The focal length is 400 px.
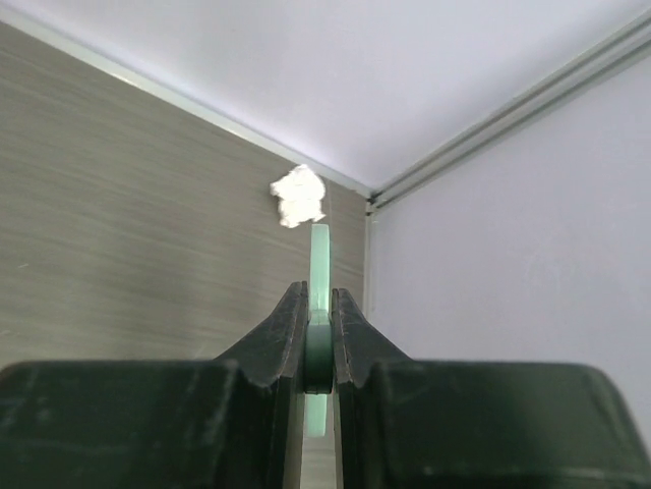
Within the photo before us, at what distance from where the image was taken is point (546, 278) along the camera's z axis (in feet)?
1.436

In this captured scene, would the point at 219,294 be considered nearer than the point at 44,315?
No

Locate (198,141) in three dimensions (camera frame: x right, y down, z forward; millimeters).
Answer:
(-175, -140, 541)

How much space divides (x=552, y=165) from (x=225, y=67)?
0.434 m

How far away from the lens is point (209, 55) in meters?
0.515

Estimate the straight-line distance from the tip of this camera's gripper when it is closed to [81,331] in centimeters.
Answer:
34.4

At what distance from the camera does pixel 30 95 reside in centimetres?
43.5

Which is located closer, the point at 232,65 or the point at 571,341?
the point at 571,341

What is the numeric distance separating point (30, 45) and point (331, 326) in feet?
1.794

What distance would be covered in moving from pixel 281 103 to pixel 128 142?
0.215 m

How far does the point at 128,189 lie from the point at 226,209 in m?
0.120

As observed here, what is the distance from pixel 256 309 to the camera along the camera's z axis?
0.506m

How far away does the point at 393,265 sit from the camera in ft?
2.154

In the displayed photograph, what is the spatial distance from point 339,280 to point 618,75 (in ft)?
1.394

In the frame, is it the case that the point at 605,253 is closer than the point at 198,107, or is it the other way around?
the point at 605,253

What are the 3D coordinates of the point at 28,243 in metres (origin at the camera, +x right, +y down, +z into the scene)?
(-0.293, 0.000, 0.387)

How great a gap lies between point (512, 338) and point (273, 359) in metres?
0.440

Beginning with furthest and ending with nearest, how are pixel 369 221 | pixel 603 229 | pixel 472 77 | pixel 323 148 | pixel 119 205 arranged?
pixel 369 221
pixel 323 148
pixel 472 77
pixel 119 205
pixel 603 229

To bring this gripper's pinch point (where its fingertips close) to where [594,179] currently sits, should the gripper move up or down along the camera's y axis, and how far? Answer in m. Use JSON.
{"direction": "up", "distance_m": 0.088}

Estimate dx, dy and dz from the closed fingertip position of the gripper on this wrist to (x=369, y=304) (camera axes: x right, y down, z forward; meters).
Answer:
(0.071, 0.078, 0.493)

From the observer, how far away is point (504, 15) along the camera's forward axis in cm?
43.9

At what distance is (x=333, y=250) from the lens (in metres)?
0.617

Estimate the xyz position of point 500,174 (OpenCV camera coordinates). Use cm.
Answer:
(23.4, -9.3, 53.4)

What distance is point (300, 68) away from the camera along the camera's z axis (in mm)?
522

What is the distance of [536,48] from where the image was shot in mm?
470

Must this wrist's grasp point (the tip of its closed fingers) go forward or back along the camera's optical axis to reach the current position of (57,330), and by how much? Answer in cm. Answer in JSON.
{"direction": "forward", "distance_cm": 22.7}

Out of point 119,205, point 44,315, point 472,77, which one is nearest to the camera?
point 44,315
